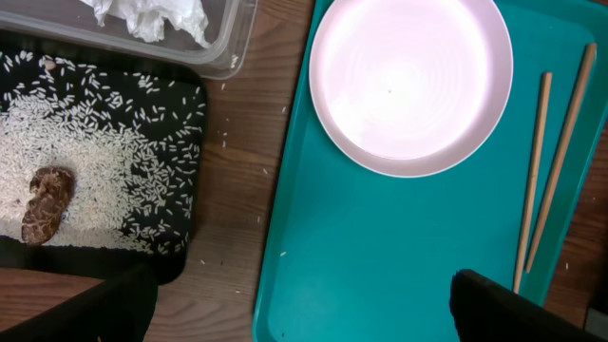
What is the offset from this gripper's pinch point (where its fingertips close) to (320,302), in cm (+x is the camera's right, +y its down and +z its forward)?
(1.7, 10.2, 22.6)

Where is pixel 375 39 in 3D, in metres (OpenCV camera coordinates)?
(0.065, -0.122, 0.282)

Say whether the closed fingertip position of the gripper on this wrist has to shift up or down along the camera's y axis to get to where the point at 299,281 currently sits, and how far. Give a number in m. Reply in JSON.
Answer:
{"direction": "down", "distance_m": 0.078}

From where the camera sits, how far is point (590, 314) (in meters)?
0.350

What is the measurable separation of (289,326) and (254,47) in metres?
0.280

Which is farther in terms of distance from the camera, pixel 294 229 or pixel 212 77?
pixel 294 229

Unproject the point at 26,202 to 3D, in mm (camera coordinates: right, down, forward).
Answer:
(-255, 28, 280)

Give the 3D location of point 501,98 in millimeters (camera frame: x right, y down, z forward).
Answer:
(183, -69, 286)

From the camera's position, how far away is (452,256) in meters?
0.326

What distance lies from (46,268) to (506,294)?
361 mm

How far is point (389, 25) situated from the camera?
28.1 cm

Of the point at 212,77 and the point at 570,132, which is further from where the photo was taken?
the point at 570,132

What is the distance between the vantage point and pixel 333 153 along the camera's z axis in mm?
299

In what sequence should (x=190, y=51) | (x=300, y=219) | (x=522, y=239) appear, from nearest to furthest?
(x=190, y=51) → (x=300, y=219) → (x=522, y=239)

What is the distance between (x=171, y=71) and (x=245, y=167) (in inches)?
4.21

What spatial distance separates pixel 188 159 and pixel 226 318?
6.64 inches

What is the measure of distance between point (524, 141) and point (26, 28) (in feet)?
1.556

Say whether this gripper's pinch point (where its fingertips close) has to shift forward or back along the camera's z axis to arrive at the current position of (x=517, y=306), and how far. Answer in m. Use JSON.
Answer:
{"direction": "back", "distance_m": 0.026}

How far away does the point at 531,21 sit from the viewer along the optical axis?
0.294 m

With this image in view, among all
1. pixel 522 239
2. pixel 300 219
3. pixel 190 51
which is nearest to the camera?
pixel 190 51

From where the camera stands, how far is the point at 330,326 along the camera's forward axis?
1.073 ft

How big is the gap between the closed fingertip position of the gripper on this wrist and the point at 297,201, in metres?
0.208

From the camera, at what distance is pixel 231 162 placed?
0.964 ft

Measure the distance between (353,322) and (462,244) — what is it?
0.142 meters

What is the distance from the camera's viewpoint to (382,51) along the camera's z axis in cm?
28.5

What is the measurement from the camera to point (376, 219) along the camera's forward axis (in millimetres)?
313
